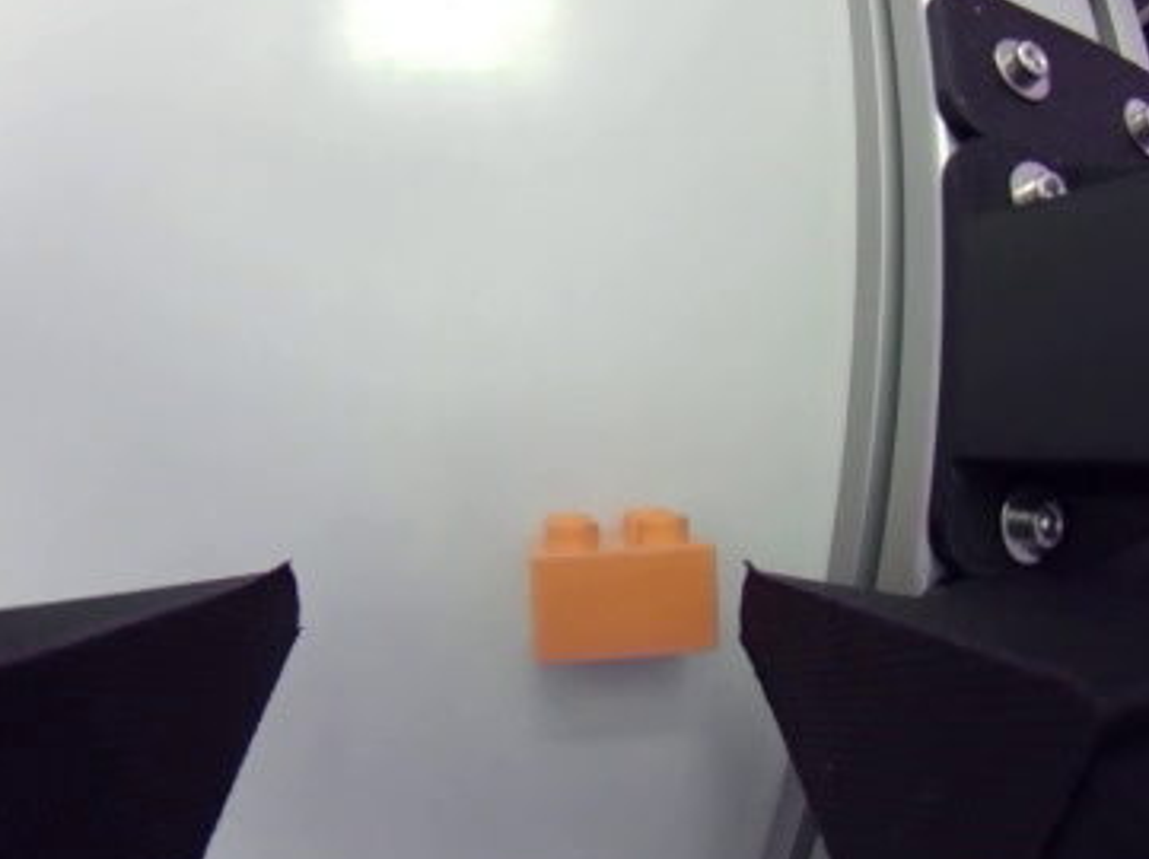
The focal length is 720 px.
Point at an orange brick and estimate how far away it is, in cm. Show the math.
Position in the image: (622, 583)
Endpoints: (528, 591), (716, 579)
Span in pixels = sqrt((716 - 528)**2 + (591 - 579)**2) = 188 px
Actual span ~ 3.2 cm
Distance = focal length * actual span / span in pixels = 720 * 3.2 / 188 = 12.3 cm
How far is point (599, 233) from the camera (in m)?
0.153
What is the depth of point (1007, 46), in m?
0.108
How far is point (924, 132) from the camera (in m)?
0.119
